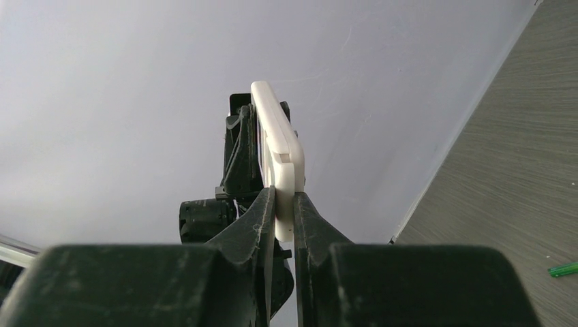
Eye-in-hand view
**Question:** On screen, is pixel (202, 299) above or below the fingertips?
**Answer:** Below.

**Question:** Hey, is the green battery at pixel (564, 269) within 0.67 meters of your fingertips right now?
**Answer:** Yes.

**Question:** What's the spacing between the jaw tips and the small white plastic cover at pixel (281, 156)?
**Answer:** 2.2 centimeters.

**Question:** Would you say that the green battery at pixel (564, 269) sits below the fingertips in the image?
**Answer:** Yes.

